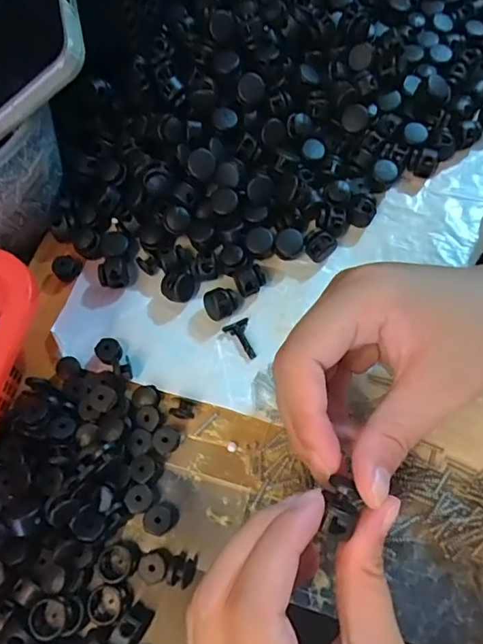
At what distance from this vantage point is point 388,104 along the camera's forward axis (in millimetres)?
321

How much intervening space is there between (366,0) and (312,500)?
32.5 centimetres

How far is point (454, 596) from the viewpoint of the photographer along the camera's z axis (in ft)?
0.764

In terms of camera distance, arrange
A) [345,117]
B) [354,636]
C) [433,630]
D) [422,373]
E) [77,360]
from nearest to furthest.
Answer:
[354,636], [422,373], [433,630], [77,360], [345,117]

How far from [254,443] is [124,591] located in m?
0.093

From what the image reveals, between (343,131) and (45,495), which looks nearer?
(45,495)

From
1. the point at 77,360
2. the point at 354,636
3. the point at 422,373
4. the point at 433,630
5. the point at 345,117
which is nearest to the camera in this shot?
the point at 354,636

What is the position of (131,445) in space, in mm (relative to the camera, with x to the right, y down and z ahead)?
(-56, 63, 257)

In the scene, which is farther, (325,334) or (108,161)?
(108,161)

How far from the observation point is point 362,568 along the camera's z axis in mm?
175

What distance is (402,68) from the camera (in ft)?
1.045

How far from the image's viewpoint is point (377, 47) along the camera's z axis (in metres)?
0.323

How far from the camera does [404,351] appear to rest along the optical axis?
194 mm

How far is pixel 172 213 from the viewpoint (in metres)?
0.292

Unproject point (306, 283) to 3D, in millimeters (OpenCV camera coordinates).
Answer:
(37, -22, 293)

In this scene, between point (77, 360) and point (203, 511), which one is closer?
point (203, 511)

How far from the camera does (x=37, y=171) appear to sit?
0.280 meters

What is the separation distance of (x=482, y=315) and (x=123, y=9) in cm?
26.1

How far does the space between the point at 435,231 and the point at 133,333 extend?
18.7 cm

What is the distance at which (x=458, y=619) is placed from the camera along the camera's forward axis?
229mm

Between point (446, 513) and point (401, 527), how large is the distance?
0.022 metres

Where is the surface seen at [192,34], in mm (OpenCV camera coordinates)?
(-30, -175, 313)
